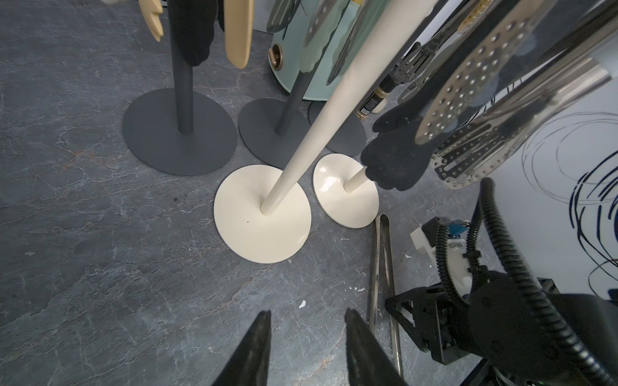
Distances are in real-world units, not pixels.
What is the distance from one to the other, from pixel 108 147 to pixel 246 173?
0.532ft

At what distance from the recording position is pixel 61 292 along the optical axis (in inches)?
7.70

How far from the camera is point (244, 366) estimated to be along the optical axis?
6.3 centimetres

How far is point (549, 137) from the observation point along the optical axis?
542mm

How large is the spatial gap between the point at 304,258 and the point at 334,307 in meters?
0.074

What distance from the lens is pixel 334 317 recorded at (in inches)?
11.51

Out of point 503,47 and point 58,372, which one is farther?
point 58,372

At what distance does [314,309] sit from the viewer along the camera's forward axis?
28.5cm

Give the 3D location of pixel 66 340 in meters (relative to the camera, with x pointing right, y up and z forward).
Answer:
(-0.207, -0.117, 0.186)

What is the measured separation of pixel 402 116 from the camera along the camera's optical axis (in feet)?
0.466

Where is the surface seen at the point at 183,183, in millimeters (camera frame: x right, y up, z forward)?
(-159, 14, 279)

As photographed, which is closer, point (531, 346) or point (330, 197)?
point (531, 346)

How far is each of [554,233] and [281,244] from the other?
722 millimetres

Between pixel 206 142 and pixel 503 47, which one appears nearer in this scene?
pixel 503 47

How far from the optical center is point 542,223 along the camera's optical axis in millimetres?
571

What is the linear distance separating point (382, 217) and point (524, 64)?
0.314m

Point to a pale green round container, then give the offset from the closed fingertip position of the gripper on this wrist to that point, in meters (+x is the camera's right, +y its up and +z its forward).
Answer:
(285, 75), offset (-0.038, 0.252, 0.292)

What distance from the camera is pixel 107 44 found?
31.0cm
